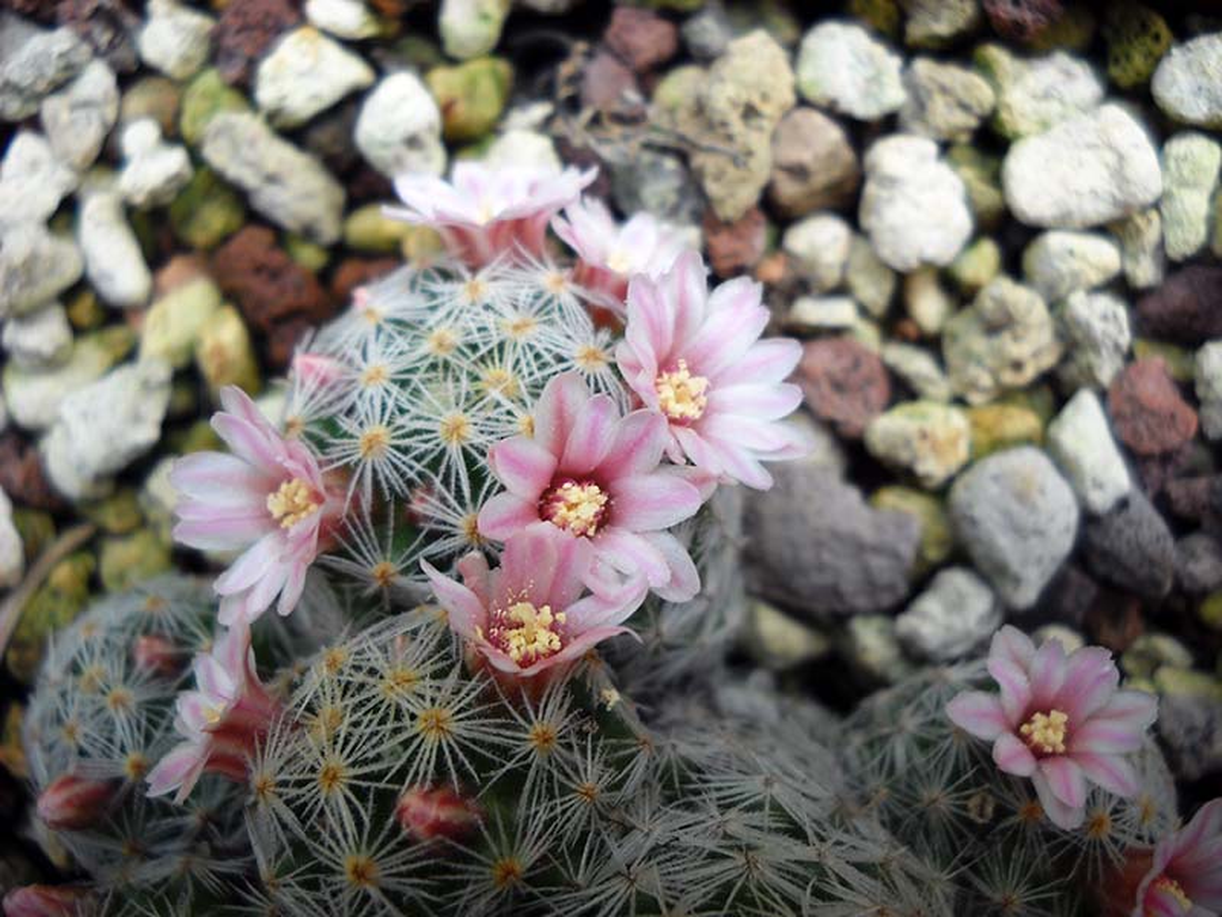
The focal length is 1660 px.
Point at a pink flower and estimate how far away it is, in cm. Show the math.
Position in the image: (255, 511)
Endpoints: (231, 385), (280, 612)
Span in pixels = √((280 - 231)² + (612 - 385)²) = 232 px
True span ≈ 1.6 cm
Depth = focal length · true span / span in pixels = 1660 · 1.6 / 232 = 11.4 cm
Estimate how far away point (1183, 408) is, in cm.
13.5
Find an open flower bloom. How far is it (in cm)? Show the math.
Position in the image: (711, 372)
Endpoints: (659, 280), (772, 479)
Span in pixels = √((772 - 659)² + (479 - 280)²) = 229 px
True span ≈ 1.6 cm
Depth = focal length · true span / span in pixels = 1660 · 1.6 / 229 = 11.6 cm
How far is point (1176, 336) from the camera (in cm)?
13.7
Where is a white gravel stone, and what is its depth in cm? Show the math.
Position in the image: (1082, 171)
Endpoints: (1005, 191), (1157, 153)
Span in pixels = √((1157 - 1005)² + (191 - 153)²) = 157 px
True span ≈ 1.3 cm
Depth = focal length · true span / span in pixels = 1660 · 1.3 / 157 = 13.7 cm
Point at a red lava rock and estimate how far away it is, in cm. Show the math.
Position in the image: (268, 280)
Endpoints: (220, 246), (321, 320)
Span in pixels = √((321 - 220)² + (320 - 246)²) = 125 px
True span ≈ 1.1 cm
Depth = focal length · true span / span in pixels = 1660 · 1.1 / 125 = 14.6 cm
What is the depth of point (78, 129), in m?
0.142
